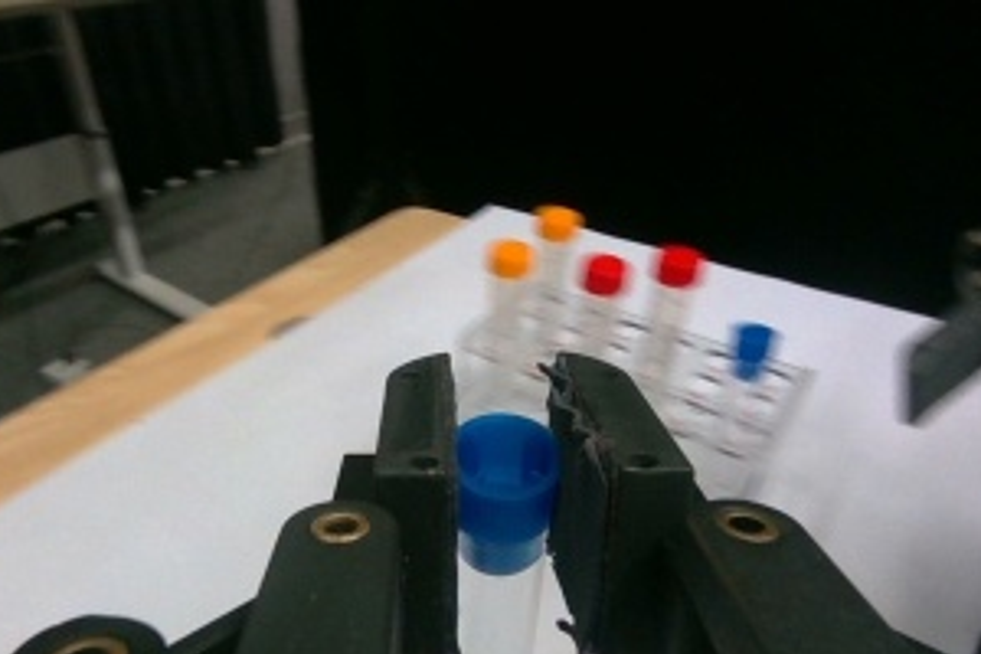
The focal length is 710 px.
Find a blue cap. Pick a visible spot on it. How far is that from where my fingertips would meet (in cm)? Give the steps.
Where the fingertips would meet: pixel (500, 434), depth ≈ 11.2 cm
Blue cap: pixel (501, 475), depth ≈ 9.4 cm
Ahead = object depth − fingertip depth = 9.4 − 11.2 = -1.8 cm
Right of the fingertips ≈ -0.1 cm
Down from the fingertips ≈ 0.4 cm
Total distance = √(ahead² + right² + down²) = √((-1.8)² + (-0.1)² + 0.4²) = 1.8 cm
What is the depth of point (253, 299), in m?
0.575
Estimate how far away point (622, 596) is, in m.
0.078
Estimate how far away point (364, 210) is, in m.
1.600
